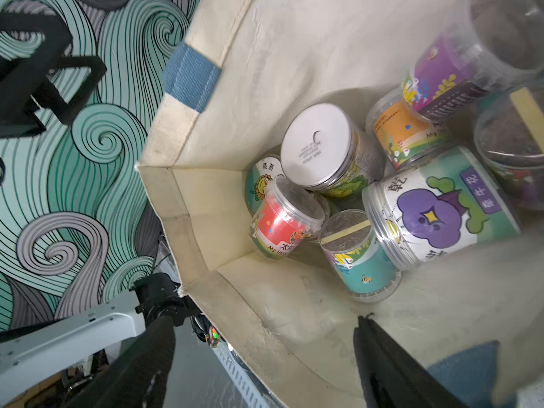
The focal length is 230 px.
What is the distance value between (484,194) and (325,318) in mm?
154

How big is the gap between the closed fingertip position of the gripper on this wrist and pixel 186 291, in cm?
11.0

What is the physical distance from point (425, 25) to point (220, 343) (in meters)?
0.531

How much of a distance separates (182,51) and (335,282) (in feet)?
0.817

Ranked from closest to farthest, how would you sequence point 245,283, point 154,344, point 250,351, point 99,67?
point 154,344
point 250,351
point 245,283
point 99,67

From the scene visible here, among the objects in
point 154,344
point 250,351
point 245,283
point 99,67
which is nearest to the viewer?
point 154,344

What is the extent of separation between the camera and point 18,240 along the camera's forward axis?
0.474 meters

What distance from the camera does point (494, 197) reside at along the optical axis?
167 millimetres

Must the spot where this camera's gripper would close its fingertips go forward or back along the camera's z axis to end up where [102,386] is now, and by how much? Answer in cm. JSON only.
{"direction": "back", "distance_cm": 3.4}

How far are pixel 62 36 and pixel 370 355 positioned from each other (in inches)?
10.61

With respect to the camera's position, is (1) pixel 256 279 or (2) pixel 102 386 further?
(1) pixel 256 279

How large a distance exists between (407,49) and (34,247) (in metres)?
0.768

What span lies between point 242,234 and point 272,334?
4.13 inches

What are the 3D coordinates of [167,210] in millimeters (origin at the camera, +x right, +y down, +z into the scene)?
(-95, 6, 202)

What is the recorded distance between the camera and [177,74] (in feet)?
0.601

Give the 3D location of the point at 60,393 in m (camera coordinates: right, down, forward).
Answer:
(-0.366, 0.303, 0.373)

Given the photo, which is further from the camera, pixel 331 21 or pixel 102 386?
pixel 331 21

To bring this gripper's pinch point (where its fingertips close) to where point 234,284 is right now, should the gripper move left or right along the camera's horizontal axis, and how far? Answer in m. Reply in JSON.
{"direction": "left", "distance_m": 0.029}

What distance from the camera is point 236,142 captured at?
0.879 ft

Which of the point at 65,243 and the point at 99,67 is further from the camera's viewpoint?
the point at 65,243

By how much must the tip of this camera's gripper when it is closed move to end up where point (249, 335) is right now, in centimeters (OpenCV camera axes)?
(-1.4, 5.2, 9.5)

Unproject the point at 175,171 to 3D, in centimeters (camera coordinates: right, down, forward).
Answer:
(-10.0, -3.1, 23.0)

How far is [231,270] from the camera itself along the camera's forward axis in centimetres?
21.5

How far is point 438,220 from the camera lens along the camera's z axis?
18.7 cm

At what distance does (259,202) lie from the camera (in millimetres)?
314

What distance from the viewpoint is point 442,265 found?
0.670 feet

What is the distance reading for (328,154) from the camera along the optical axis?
23.8cm
